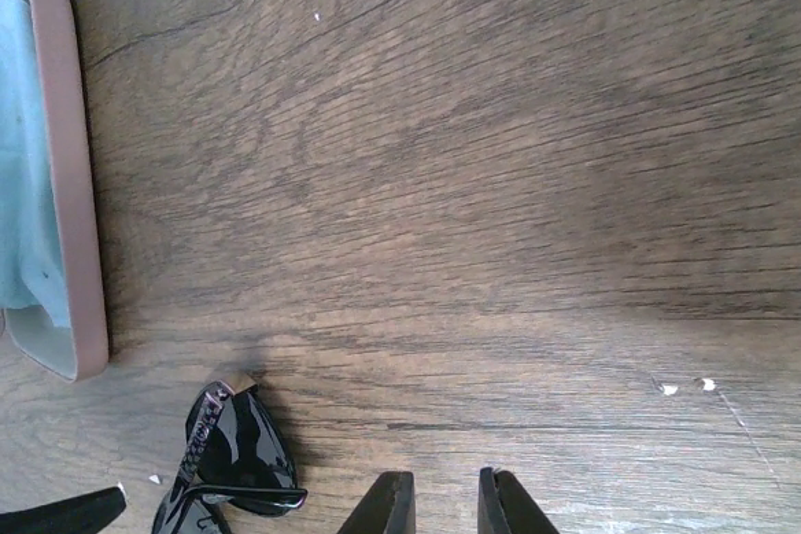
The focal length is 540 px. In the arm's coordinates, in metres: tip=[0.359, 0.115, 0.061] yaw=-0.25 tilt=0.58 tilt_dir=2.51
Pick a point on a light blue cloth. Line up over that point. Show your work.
Light blue cloth: pixel (32, 269)
Going straight down, the gripper lands at: (543, 406)
Error right in the picture ≈ -0.238 m
Error up in the picture ≈ 0.016 m
Picture right, in the arm's axes = (cos(yaw), sin(yaw)) = (cos(-0.25), sin(-0.25)) = (0.969, -0.247)
Picture up, in the arm's axes = (-sin(yaw), cos(yaw)) = (0.247, 0.969)
Move = error right × picture right + error up × picture up = -0.238 × (0.969, -0.247) + 0.016 × (0.247, 0.969) = (-0.227, 0.074) m
New position = tip + move = (0.359, 0.115) + (-0.227, 0.074) = (0.132, 0.189) m
Length of the move = √((-0.227)² + 0.074²) = 0.239 m
Lined up before the move (within 0.02 m)? 0.239 ≥ 0.02, so no
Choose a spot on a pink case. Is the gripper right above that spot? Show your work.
Pink case: pixel (74, 352)
Going straight down, the gripper lands at: (543, 406)
Error right in the picture ≈ -0.199 m
Error up in the picture ≈ -0.016 m (measured in the arm's xy plane; from this camera angle, the point appears above the landing spot)
Picture right, in the arm's axes = (cos(yaw), sin(yaw)) = (cos(-0.25), sin(-0.25)) = (0.969, -0.247)
Picture up, in the arm's axes = (-sin(yaw), cos(yaw)) = (0.247, 0.969)
Move = error right × picture right + error up × picture up = -0.199 × (0.969, -0.247) + (-0.016) × (0.247, 0.969) = (-0.197, 0.034) m
New position = tip + move = (0.359, 0.115) + (-0.197, 0.034) = (0.162, 0.149) m
Length of the move = √((-0.197)² + 0.034²) = 0.200 m
Lined up (within 0.02 m)? 0.200 ≥ 0.02, so no
